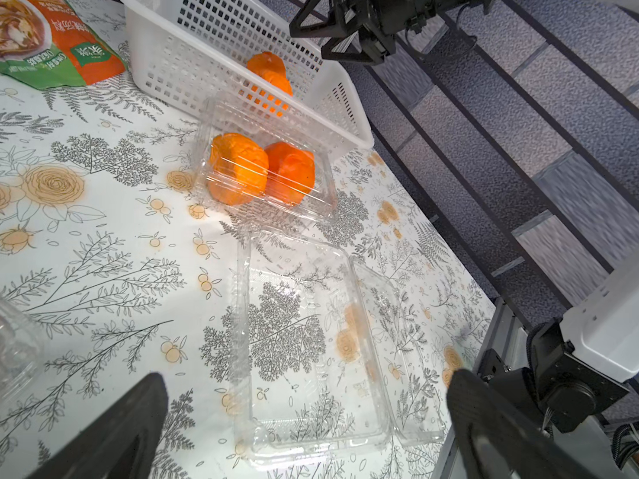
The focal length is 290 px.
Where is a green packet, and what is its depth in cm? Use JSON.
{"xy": [36, 40], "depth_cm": 29.4}
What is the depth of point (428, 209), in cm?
73.1
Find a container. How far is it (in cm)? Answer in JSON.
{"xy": [200, 26], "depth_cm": 48.6}
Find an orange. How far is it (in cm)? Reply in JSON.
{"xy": [237, 180], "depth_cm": 29.7}
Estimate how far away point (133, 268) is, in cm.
23.8
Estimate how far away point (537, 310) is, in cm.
61.7
